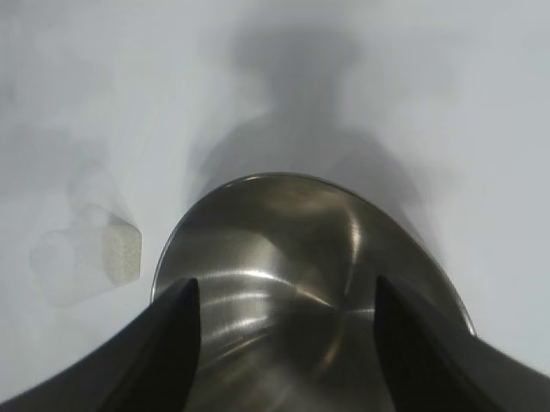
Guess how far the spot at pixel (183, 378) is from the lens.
0.105 meters
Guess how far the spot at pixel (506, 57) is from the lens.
0.262 meters
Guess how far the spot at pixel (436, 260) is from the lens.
0.275 meters
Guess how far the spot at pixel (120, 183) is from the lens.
0.389 meters
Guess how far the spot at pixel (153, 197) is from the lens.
0.372 meters
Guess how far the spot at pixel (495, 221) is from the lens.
0.262 meters
